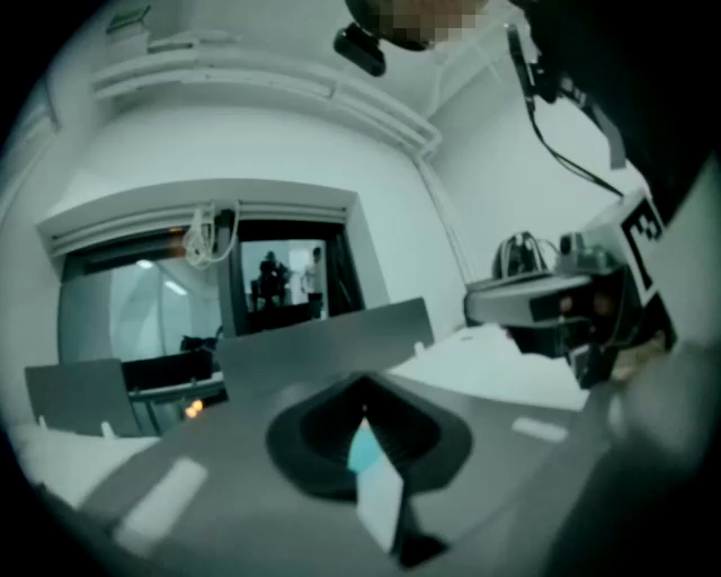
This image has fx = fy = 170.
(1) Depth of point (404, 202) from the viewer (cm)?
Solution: Roughly 134.0 centimetres.
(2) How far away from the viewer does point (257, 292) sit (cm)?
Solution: Maybe 103.1 centimetres.
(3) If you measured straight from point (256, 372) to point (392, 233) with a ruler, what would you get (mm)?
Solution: About 1055 millimetres.
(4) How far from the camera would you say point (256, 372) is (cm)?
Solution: Around 39.4 centimetres.
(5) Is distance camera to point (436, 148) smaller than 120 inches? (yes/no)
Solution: yes
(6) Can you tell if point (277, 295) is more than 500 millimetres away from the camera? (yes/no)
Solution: yes
